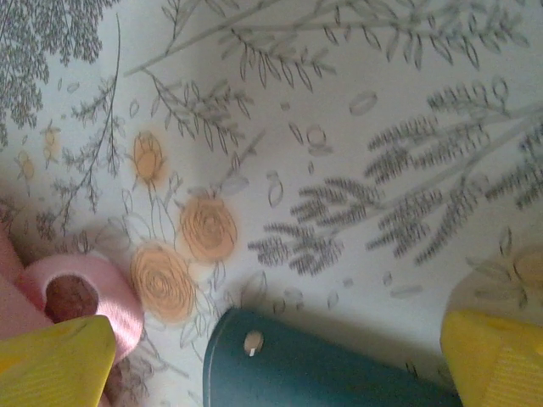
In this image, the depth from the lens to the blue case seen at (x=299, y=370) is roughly 4.3in.
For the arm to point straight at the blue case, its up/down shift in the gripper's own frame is 0.9in down.
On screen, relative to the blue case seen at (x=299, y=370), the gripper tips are higher.
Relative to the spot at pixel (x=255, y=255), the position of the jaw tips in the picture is lower.
